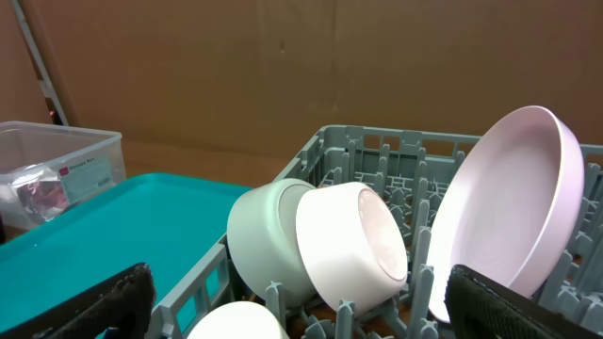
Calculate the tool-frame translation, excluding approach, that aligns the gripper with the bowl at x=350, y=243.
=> The sideways and vertical offset from the gripper's axis to the bowl at x=350, y=243 is 1.5 inches right and 2.9 inches down.
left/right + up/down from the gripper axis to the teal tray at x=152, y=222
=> The gripper should go 8.7 inches left and 7.5 inches down.
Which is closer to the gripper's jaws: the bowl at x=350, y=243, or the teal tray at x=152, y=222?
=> It's the bowl.
